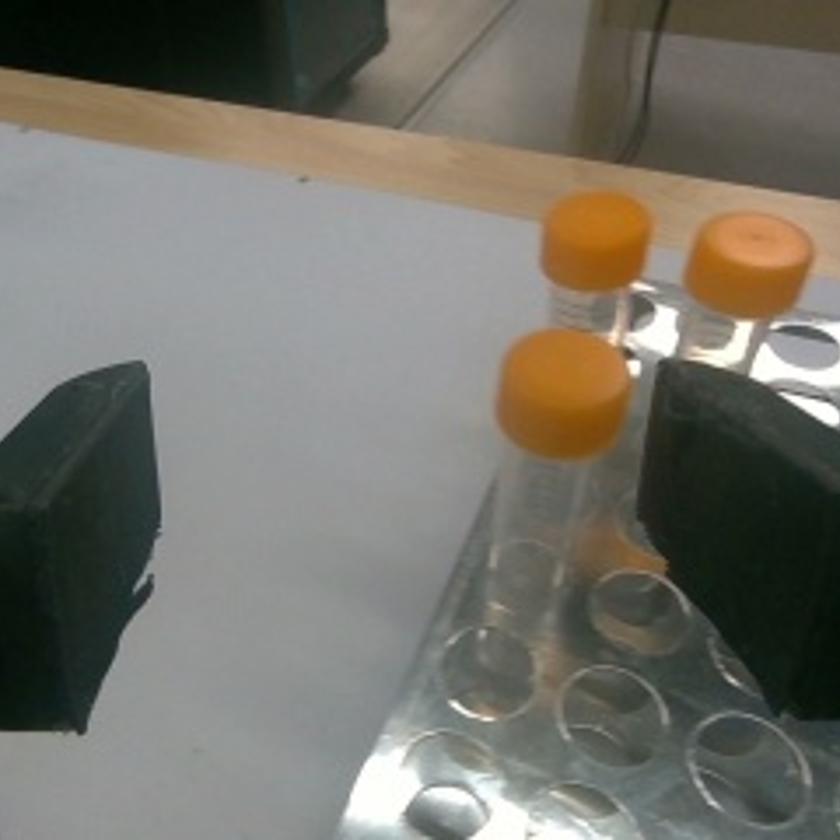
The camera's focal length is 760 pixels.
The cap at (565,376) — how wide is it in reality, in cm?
2.0cm
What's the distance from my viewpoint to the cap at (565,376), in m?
0.120m
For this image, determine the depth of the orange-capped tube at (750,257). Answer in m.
0.139m
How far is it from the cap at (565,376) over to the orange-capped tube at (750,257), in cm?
5.0cm
